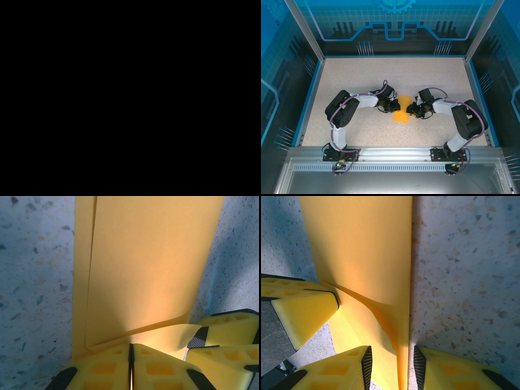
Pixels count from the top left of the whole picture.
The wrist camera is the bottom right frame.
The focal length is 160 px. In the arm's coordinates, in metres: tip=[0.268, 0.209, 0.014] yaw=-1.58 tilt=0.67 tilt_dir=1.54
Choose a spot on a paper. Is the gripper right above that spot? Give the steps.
Paper: pixel (362, 249)
Spot straight below the gripper: (400, 346)
Gap right in the picture ≈ -0.026 m
Gap up in the picture ≈ 0.057 m
Picture right, in the arm's axes = (cos(yaw), sin(yaw)) = (cos(-1.58), sin(-1.58)) = (-0.009, -1.000)
Picture up, in the arm's axes = (-sin(yaw), cos(yaw)) = (1.000, -0.009)
Move = gap right × picture right + gap up × picture up = -0.026 × (-0.009, -1.000) + 0.057 × (1.000, -0.009) = (0.057, 0.025) m
New position = tip + move = (0.268, 0.209) + (0.057, 0.025) = (0.325, 0.234) m
Length of the move = √(0.057² + 0.025²) = 0.062 m
Lined up (within 0.02 m)? 0.062 ≥ 0.02, so no
